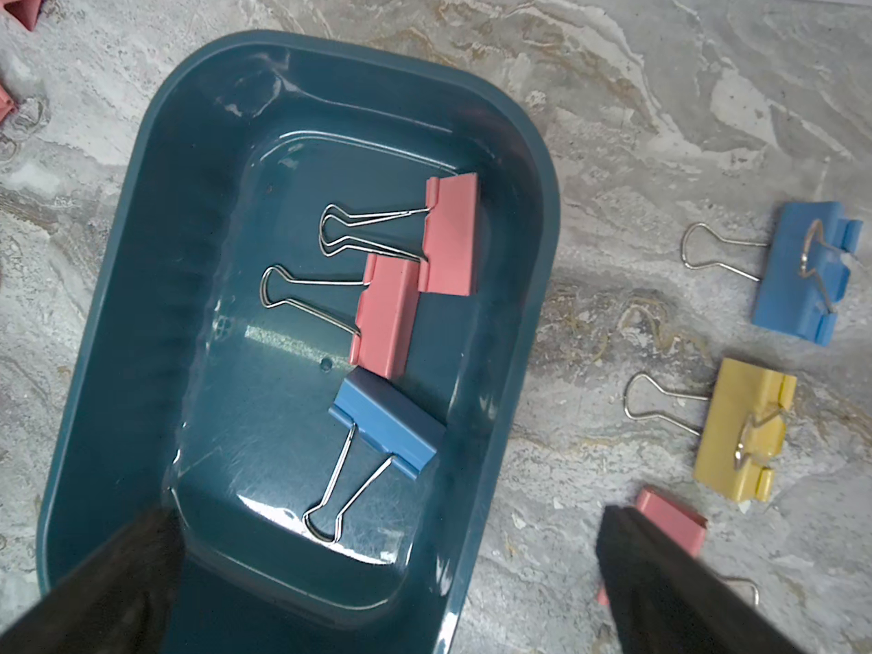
Q1. Side offset from my fingertips to the storage box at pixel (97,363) (millimeters)?
A1. 121 millimeters left.

Q2. Tell me how much farther the gripper must advance to line up with the blue clip. Give it in millimeters.
A2. 95 millimeters.

Q3. how far forward along the gripper's pointing direction is the storage box relative to the finger tips
Give it in millimeters.
A3. 87 millimeters.

Q4. State the lateral offset of the blue clip with respect to the gripper tips. Give it in millimeters.
A4. 6 millimeters left.

